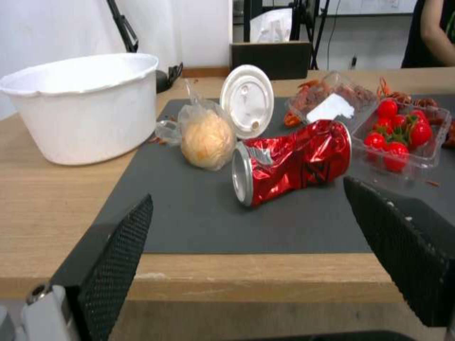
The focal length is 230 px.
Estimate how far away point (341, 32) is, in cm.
243.0
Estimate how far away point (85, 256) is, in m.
0.08
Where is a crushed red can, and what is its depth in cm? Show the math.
Location: (270, 167)
Edge pixels: (232, 177), (350, 145)
Size in the image = sqrt((350 - 232)^2 + (177 - 145)^2) = 122 px
Actual size ≈ 13.9 cm
Depth = focal length * actual size / size in the image = 230 * 13.9 / 122 = 26.2 cm
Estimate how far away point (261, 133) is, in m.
0.40
